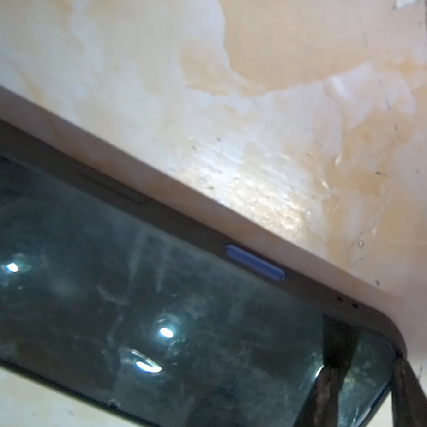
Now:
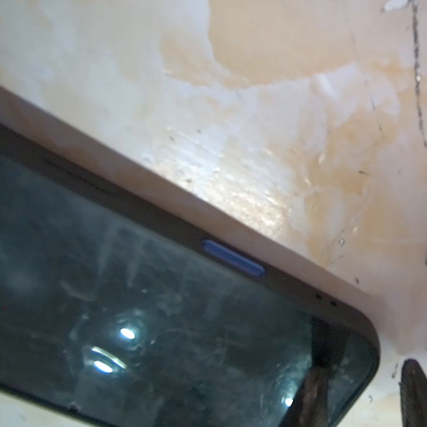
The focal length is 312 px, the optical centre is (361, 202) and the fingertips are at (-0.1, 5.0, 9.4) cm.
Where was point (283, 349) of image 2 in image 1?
[305, 351]
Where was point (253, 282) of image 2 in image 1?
[273, 286]
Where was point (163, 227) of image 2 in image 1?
[187, 233]
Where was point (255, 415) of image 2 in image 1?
[281, 416]
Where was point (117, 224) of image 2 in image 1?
[145, 232]
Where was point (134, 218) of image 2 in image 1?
[160, 225]
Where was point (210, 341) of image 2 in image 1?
[235, 343]
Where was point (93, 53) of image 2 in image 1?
[119, 70]
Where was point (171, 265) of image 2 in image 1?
[195, 270]
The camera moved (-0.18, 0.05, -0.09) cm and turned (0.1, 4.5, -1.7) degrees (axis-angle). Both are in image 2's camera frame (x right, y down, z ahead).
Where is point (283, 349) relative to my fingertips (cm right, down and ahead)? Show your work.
Match in image 1: (305, 351)
Lens distortion: small
Corrected for the turn = (305, 351) rotated by (-0.1, -4.5, 1.7) degrees = (275, 352)
Shift in x = 275 - 283 = -8 px, too small to triangulate
Depth by eye ≈ 9.2 cm
Right of the camera ≈ -2.3 cm
Down from the camera ≈ 4.1 cm
Offset = (right, down, depth) - fingertips = (-2.3, 4.1, 9.2) - (-0.1, 5.0, 9.4) = (-2.2, -0.9, -0.2) cm
Between the fingers? maybe
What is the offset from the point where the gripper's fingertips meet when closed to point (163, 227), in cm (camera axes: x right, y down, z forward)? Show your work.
Match in image 1: (187, 233)
Lens distortion: small, but non-square pixels can throw off triangulation
Depth by eye ≈ 8.2 cm
Right of the camera = (x - centre x) · depth / focal length = (163 - 361) · 8.2 / 312 = -5.2 cm
Down from the camera = (y - centre y) · depth / focal length = (227 - 202) · 8.2 / 312 = 0.7 cm
Offset = (right, down, depth) - fingertips = (-5.2, 0.7, 8.2) - (-0.1, 5.0, 9.4) = (-5.1, -4.3, -1.2) cm
Between the fingers? no
